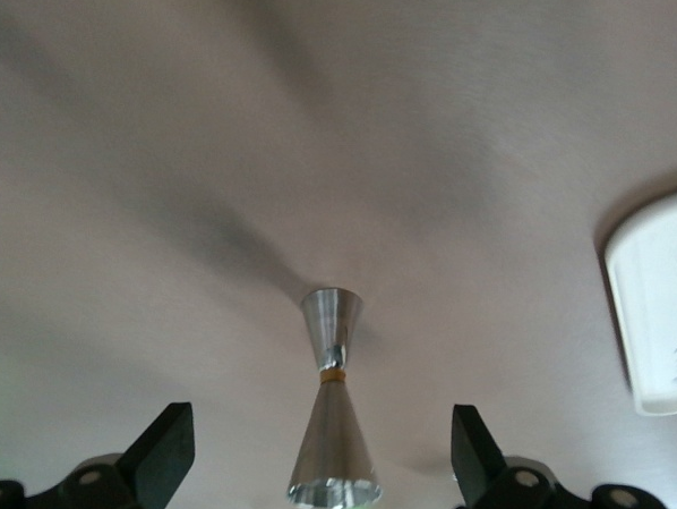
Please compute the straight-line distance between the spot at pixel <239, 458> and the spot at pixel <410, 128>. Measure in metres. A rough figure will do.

0.46 m

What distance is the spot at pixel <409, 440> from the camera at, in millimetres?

482 mm

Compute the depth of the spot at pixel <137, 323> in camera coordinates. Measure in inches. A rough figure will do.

11 in

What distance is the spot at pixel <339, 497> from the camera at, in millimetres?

209 mm

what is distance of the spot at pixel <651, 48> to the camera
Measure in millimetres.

162 mm

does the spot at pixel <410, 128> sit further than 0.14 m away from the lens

yes

